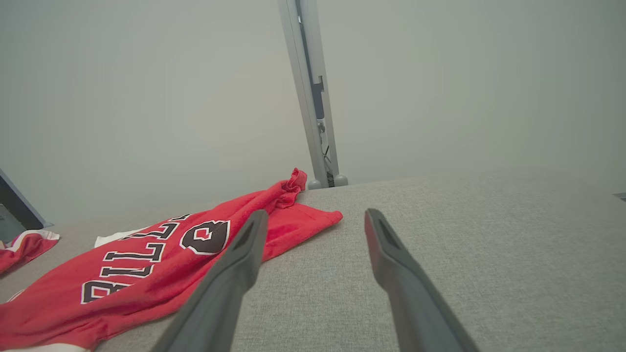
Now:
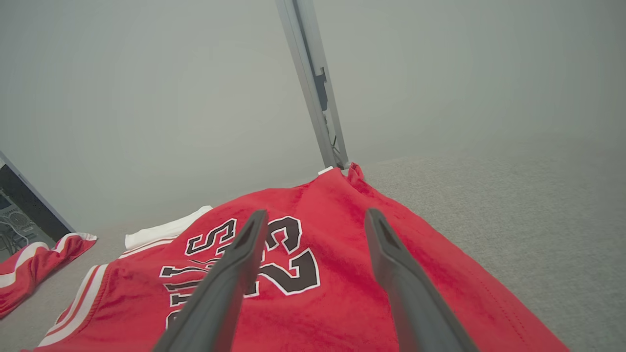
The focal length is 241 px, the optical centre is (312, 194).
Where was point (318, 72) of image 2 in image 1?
[316, 80]
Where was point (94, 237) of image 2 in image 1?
[56, 236]
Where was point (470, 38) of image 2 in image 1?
[473, 63]
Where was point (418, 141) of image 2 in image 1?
[411, 159]
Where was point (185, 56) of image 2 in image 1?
[176, 48]
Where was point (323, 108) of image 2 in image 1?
[318, 117]
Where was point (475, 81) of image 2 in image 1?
[473, 106]
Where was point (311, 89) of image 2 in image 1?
[307, 97]
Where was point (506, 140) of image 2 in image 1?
[503, 174]
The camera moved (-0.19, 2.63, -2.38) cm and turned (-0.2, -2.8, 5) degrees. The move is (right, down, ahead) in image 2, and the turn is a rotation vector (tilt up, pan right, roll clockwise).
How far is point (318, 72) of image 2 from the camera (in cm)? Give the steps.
Same point in image 1: (316, 80)
Lens distortion: small
With the camera's turn undone = (316, 80) rotated by (0.2, 2.8, -5) degrees = (318, 78)
Shift in y = 78 - 72 = 6 px, too small to triangulate
Depth by eye ≈ 58.5 cm
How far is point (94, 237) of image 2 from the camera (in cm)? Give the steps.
Same point in image 1: (56, 236)
Lens distortion: too large to triangulate
Depth by eye ≈ 44.3 cm
